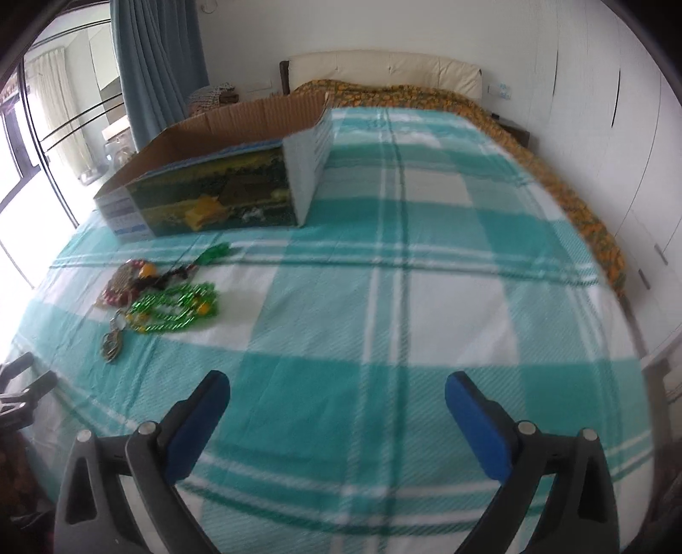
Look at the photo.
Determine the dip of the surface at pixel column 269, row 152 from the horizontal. 90°.
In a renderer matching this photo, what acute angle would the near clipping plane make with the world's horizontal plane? 42°.
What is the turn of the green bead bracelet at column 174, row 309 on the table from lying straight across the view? 6°.
